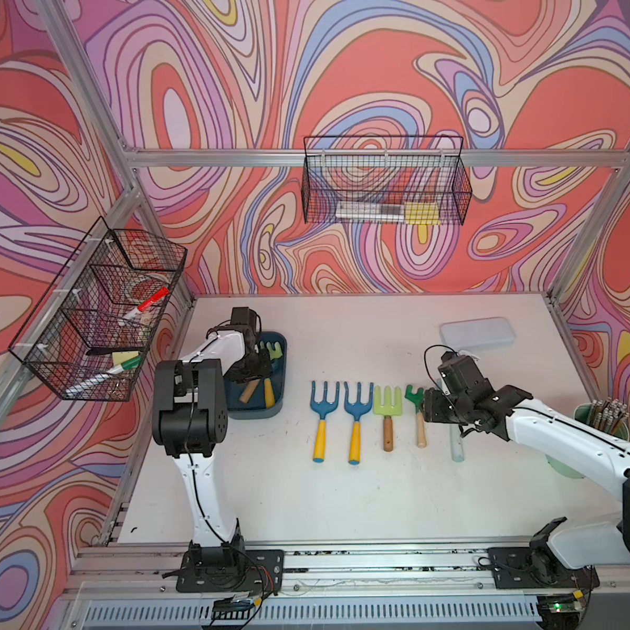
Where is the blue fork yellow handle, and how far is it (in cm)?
(357, 408), 97.7 cm
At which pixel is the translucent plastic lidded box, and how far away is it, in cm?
(473, 333), 110.6 cm
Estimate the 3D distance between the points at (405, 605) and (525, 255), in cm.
96.3
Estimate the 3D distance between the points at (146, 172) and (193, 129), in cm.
17.4
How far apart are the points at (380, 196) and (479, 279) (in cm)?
43.9
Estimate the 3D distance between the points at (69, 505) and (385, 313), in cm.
92.4
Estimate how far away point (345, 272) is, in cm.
121.2
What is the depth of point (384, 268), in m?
1.199
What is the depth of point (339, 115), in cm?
87.0
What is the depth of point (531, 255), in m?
1.165
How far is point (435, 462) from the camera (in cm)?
89.2
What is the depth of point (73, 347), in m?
0.725
